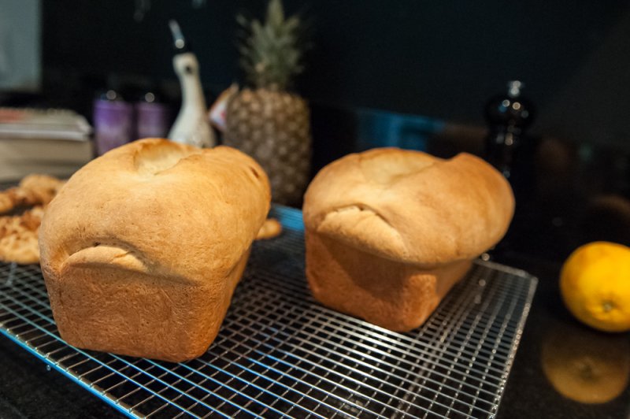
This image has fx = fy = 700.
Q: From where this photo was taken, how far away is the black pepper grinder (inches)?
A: 29.4 inches
